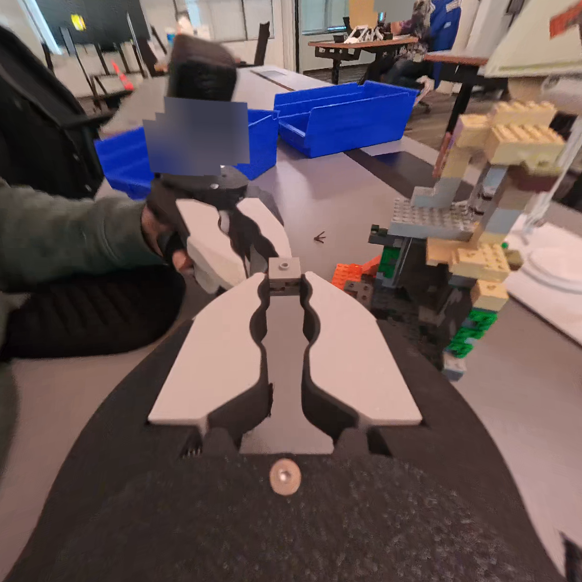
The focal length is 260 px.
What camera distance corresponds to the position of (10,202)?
0.910ft

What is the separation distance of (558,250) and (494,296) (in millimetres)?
241

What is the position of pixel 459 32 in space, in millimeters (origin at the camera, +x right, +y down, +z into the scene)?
(2439, -3767, 3903)

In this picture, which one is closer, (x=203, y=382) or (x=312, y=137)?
(x=203, y=382)

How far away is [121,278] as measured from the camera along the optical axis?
0.314 metres

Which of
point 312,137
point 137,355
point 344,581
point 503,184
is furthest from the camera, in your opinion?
point 312,137

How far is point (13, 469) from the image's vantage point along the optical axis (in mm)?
193

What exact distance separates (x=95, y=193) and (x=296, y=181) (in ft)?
3.496

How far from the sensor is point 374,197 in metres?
0.473

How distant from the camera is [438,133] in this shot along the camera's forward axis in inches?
118.55

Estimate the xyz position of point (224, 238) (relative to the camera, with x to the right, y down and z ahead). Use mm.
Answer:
(-46, -36, 179)

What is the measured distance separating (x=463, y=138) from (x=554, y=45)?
18.7 centimetres

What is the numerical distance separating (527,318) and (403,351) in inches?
10.99

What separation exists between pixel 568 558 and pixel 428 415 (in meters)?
0.193

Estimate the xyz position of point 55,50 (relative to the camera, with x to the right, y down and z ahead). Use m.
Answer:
(-3.841, -3.906, 4.187)

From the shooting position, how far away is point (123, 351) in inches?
10.24

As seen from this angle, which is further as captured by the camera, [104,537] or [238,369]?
[238,369]

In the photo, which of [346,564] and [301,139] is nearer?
[346,564]

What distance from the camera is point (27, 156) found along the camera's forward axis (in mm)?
949

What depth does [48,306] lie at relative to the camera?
285 millimetres

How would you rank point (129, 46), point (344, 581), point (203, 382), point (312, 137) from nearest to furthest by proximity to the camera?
point (344, 581), point (203, 382), point (312, 137), point (129, 46)

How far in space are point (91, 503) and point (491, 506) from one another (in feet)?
0.246

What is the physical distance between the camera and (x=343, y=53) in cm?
286.0
